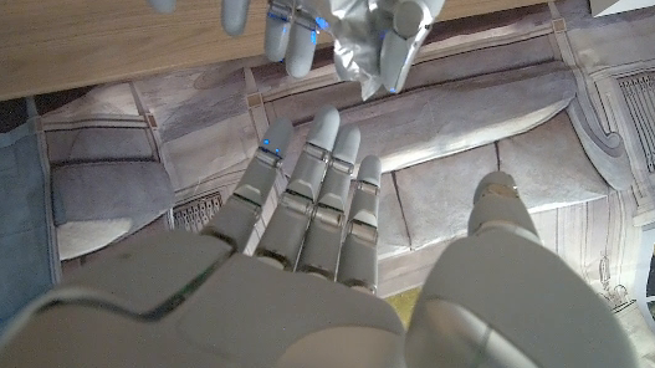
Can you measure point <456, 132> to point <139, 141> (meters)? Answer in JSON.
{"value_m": 0.556}
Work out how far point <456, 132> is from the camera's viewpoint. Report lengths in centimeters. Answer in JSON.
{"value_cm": 48.0}
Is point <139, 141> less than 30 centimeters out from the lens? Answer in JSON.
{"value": false}
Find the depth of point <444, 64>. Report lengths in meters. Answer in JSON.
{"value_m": 0.514}
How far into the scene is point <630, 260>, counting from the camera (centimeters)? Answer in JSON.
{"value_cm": 47.7}
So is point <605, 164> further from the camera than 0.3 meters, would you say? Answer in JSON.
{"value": true}
